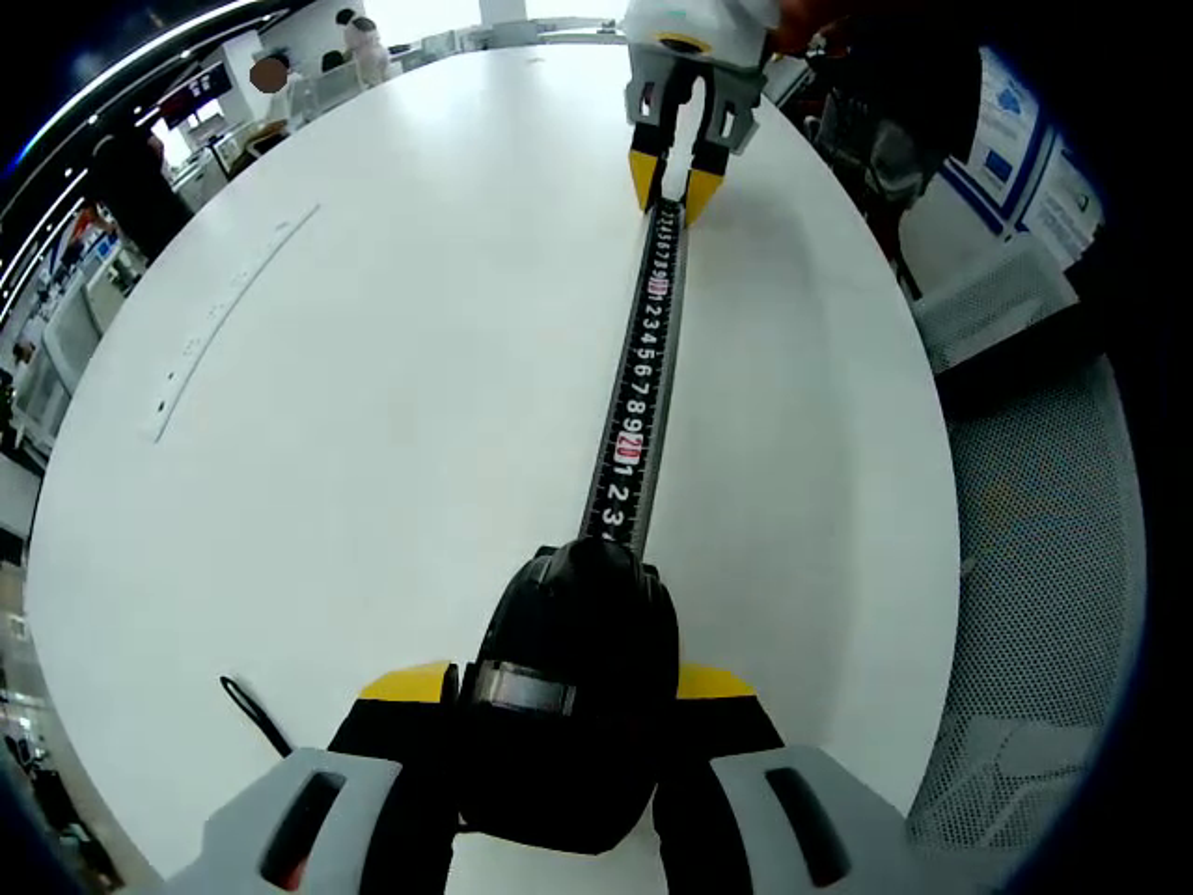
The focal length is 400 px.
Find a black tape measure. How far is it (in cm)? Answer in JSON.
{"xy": [619, 498], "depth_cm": 16.2}
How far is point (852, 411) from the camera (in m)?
0.182
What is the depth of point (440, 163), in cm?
30.5
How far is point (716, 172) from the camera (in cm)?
18.8
